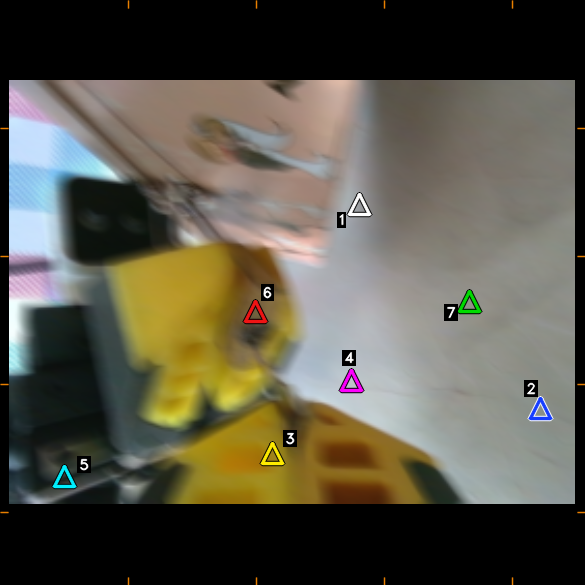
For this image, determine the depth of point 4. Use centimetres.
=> 25.7
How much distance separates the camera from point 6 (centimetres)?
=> 9.5
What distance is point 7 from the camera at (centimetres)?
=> 16.6
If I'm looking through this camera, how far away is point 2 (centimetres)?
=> 13.3
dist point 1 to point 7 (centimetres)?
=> 12.3
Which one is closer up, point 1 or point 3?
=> point 3
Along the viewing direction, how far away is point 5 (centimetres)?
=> 12.1
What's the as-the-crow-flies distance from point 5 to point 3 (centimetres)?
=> 9.9
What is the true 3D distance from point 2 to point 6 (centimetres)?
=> 12.0
